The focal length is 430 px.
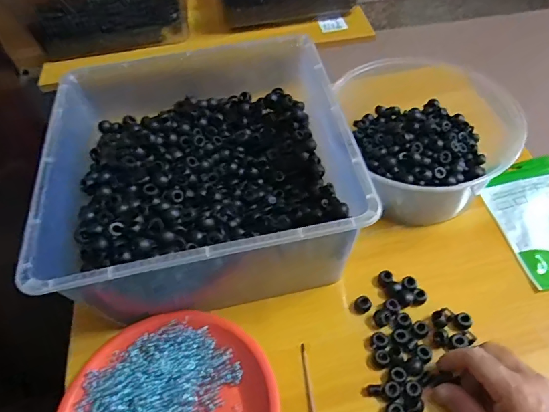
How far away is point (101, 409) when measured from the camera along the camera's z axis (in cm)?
40.9

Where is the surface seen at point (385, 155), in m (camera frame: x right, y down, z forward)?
(0.135, -0.061, 0.515)

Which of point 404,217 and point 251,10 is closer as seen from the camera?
point 404,217

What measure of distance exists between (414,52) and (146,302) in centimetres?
144.6

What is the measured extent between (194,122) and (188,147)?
36 millimetres

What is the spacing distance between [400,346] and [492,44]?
1.412 meters

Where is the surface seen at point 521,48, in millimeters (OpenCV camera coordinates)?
(844, -538, 1412)

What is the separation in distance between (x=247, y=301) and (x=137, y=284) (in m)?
0.117

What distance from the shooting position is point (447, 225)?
0.510 meters

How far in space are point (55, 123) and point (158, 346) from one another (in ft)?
0.830

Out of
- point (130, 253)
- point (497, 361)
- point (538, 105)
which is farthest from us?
point (538, 105)

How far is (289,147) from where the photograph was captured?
0.543m

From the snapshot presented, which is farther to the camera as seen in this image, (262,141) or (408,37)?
(408,37)

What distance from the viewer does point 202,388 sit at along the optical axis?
418mm

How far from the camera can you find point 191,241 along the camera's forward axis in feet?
1.394

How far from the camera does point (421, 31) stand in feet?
4.959

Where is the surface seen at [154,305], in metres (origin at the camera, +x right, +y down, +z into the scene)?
(-0.125, 0.103, 0.458)

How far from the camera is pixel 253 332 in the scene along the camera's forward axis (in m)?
0.459

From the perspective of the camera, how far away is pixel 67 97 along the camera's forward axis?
49.9 cm

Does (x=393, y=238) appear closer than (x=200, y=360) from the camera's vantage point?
No

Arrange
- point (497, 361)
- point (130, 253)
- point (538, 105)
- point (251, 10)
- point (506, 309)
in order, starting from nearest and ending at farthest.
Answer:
point (497, 361), point (130, 253), point (506, 309), point (251, 10), point (538, 105)

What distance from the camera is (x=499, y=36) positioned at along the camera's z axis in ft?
4.694

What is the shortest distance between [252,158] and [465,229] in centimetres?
27.3
